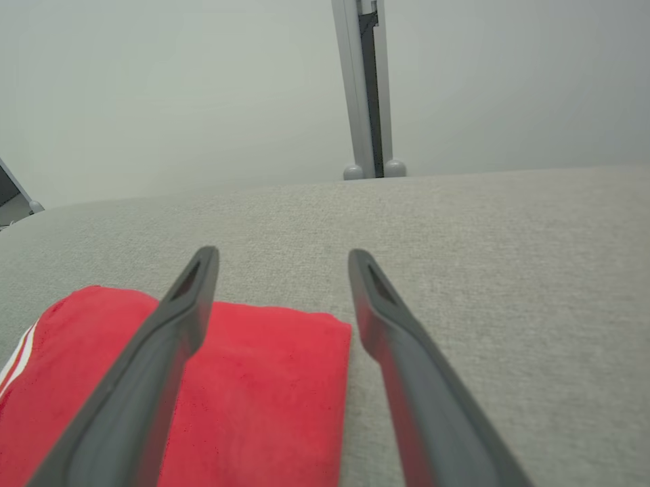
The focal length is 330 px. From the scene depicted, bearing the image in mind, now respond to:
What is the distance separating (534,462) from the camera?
133 millimetres

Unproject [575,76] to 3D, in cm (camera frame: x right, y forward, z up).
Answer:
(36.0, 50.2, 24.1)

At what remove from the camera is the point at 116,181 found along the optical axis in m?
0.784

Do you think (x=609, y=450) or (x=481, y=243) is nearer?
(x=609, y=450)

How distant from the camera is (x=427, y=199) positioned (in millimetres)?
305

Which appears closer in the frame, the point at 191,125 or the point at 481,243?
the point at 481,243

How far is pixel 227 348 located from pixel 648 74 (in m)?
0.654

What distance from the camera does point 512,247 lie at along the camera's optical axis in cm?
23.0

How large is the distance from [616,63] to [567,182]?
0.344 meters

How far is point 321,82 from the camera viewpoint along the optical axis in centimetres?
56.9

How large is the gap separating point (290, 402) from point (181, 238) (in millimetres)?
230

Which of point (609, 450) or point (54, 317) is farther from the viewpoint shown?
point (54, 317)

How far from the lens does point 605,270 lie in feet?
0.665

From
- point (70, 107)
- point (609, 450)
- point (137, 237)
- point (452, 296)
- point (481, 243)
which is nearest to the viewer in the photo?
point (609, 450)

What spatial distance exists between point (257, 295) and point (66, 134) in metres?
0.805

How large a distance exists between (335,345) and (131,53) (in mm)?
679

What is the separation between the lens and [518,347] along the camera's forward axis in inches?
6.77

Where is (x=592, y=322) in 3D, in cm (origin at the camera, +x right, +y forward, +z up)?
(13.3, 17.7, -3.9)

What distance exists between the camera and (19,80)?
2.097ft

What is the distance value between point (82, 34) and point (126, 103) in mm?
139

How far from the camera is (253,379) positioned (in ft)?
0.541

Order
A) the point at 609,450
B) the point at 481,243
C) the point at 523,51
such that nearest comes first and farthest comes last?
the point at 609,450 < the point at 481,243 < the point at 523,51

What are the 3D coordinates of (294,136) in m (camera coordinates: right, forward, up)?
(-0.061, 0.636, 0.206)
